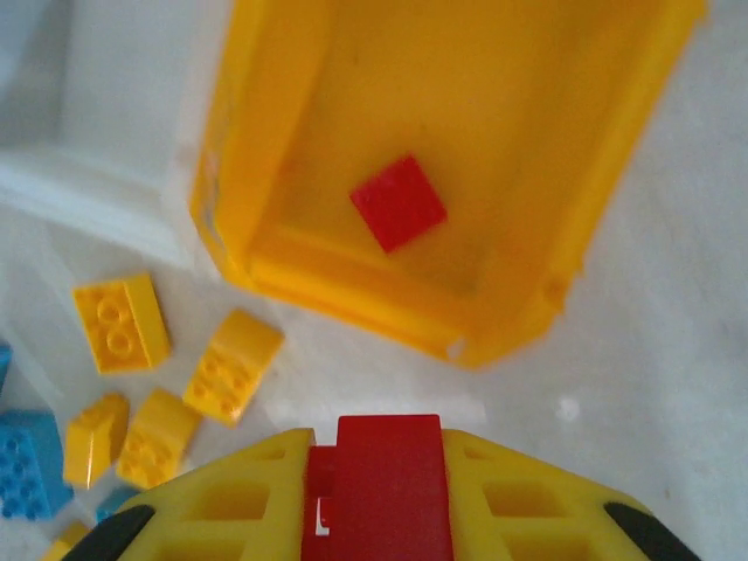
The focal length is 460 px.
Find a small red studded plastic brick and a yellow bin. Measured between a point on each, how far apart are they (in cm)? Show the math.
Small red studded plastic brick: pixel (399, 203), depth ≈ 19.0 cm
Yellow bin: pixel (520, 99), depth ≈ 19.6 cm
Offset in the image plane ≈ 7.0 cm
Depth offset = 19.6 - 19.0 = 0.6 cm
Distance = √(offset in the image plane² + depth offset²) = √(7.0² + 0.6²) = 7.0 cm
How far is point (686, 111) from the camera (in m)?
0.191
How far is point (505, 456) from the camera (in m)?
0.077
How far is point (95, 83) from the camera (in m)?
0.216
